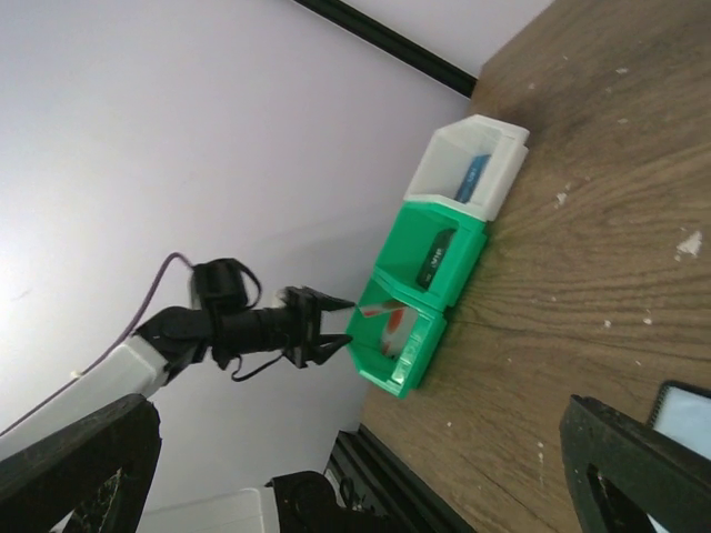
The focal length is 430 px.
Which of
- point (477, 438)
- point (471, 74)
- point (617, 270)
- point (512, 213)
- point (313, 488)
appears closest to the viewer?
point (617, 270)

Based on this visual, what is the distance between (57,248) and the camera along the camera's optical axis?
26.79 inches

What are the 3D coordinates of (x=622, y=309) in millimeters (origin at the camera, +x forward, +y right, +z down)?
(323, 202, 32)

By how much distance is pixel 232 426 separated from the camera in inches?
28.96

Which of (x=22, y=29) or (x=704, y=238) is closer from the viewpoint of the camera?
(x=704, y=238)

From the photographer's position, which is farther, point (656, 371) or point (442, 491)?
point (442, 491)

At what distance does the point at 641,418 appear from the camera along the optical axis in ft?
0.91

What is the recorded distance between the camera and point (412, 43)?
845mm

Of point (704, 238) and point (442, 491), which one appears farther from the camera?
point (442, 491)

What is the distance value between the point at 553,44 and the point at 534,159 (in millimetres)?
197

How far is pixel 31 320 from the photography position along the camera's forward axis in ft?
2.18

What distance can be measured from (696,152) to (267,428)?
695 mm

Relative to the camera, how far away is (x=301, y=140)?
0.80 metres

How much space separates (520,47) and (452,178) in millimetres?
248

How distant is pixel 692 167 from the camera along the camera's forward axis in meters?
0.31

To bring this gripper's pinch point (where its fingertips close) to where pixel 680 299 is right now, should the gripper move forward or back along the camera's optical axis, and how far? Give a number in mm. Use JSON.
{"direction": "forward", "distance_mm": 189}

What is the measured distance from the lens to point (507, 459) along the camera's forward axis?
37.2 centimetres

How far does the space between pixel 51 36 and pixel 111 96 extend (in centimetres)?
12.5

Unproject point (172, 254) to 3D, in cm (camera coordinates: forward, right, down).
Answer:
(72.2, -30.2, -1.9)

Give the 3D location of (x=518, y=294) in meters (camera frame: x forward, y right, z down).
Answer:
(0.448, 0.171, 0.029)

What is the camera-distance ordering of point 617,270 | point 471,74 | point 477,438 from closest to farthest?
point 617,270 < point 477,438 < point 471,74

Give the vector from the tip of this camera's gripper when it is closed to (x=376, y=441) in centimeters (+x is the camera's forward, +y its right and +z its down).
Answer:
(53.8, 3.2, 22.2)

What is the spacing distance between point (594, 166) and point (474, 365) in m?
0.24

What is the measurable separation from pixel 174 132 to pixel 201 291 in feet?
1.14

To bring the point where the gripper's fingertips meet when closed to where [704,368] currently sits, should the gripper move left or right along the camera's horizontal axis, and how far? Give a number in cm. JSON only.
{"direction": "right", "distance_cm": 20.6}

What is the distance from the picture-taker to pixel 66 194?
68.8 cm

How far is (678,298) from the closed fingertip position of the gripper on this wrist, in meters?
0.29
